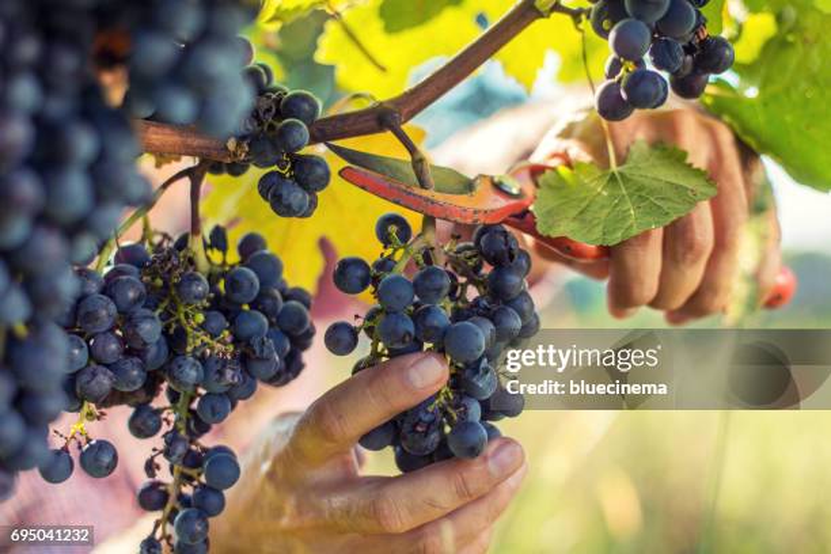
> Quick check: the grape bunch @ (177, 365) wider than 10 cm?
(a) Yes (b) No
b
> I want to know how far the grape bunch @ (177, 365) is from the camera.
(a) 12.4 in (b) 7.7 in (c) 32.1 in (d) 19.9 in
d
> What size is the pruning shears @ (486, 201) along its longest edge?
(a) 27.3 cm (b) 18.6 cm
b
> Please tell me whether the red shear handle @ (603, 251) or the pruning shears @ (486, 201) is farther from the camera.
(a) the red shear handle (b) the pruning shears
a
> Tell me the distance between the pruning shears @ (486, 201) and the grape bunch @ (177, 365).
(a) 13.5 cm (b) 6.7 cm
a
